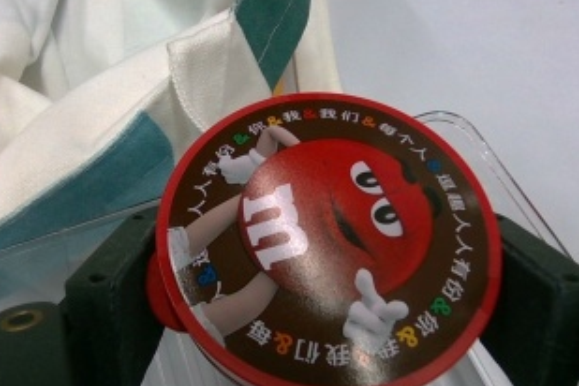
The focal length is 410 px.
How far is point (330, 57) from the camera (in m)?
0.240
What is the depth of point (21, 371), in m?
0.054
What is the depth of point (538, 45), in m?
0.252
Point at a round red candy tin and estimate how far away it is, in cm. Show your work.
Location: (326, 252)
Edge pixels: (202, 135), (450, 366)
Size in the image = √((450 − 202)² + (366 − 135)²) = 339 px
Physical size ≈ 6.4 cm
Distance = focal length × physical size / size in the image = 410 × 6.4 / 339 = 7.7 cm
